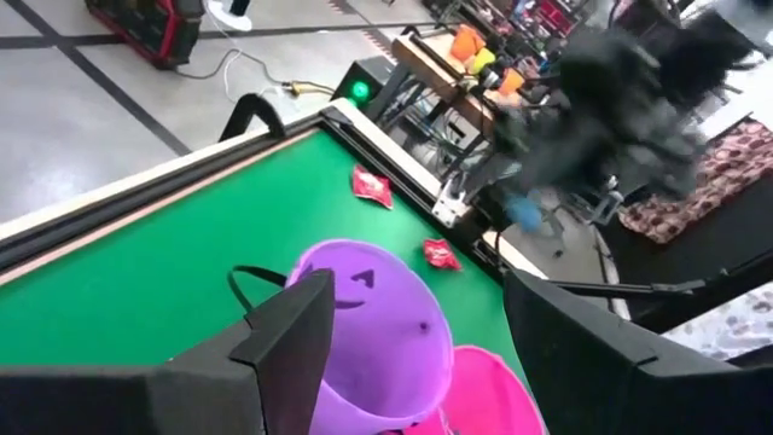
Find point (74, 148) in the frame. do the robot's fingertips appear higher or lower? lower
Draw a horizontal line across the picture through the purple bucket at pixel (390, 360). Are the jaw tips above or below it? above
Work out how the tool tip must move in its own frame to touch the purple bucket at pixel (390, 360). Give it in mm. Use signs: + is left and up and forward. [+9, -238, +258]
